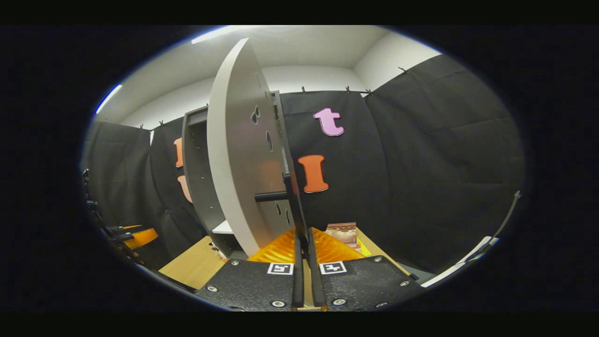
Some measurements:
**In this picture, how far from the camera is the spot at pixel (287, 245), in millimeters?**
The spot at pixel (287, 245) sits about 96 mm away.

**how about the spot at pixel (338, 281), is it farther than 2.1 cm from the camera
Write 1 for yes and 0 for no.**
1

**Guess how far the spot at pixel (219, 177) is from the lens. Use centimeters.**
Close to 8.2 cm.

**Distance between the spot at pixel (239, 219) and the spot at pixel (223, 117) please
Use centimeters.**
Around 7.4 cm, point to point.

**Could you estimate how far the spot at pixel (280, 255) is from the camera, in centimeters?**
About 8.0 cm.

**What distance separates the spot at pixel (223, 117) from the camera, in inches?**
Around 3.1 in.

